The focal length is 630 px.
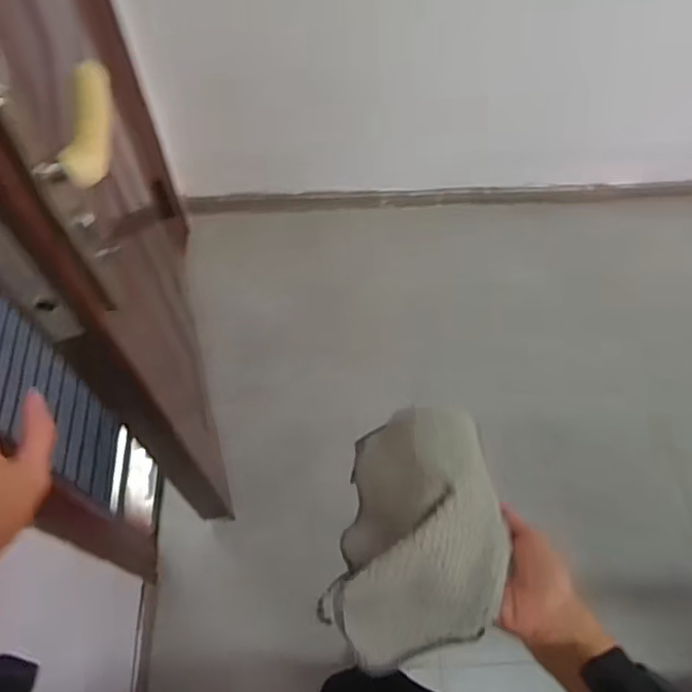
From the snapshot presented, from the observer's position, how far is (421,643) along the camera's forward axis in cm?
47.8

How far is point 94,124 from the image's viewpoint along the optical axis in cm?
52.4

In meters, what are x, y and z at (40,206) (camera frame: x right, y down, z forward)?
(-0.236, -0.108, 0.485)

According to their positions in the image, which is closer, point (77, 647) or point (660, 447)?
point (77, 647)

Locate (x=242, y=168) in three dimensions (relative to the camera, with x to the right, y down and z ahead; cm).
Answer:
(-24.6, -42.3, 149.9)

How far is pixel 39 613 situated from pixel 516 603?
1.01 metres

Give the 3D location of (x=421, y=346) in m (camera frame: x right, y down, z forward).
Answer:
(0.185, 0.001, 1.547)

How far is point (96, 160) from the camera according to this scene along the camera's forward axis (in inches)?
20.33

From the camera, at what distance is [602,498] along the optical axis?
1480 millimetres

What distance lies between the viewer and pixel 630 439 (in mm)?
1446

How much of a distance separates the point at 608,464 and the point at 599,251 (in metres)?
0.60

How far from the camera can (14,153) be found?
45.1cm

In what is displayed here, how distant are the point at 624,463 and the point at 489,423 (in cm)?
31.4

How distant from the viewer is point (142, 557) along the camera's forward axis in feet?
4.46

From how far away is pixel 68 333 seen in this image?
612 mm

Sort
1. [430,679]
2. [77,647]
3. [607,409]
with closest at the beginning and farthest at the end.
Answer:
[77,647]
[430,679]
[607,409]

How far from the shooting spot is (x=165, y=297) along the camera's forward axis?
1278 millimetres

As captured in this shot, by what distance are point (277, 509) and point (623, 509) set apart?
2.654 feet

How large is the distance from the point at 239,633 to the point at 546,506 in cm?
79.8

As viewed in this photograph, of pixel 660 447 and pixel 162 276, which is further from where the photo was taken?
pixel 660 447

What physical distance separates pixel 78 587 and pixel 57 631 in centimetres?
8.3

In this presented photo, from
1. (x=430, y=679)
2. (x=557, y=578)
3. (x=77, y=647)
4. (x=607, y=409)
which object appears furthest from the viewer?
(x=607, y=409)

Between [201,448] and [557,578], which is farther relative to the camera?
[201,448]
